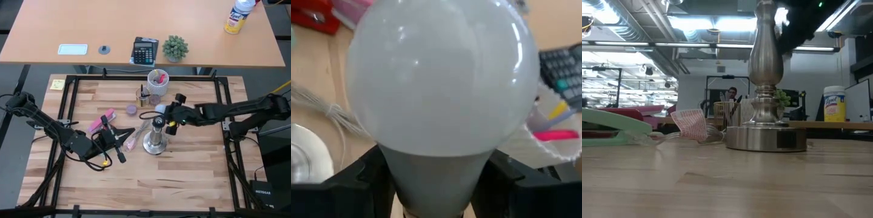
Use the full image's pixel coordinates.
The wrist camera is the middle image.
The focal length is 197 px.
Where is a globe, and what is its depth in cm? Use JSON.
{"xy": [442, 73], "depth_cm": 5.3}
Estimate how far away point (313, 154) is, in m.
0.229
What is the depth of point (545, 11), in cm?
61.5
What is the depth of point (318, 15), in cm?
33.8
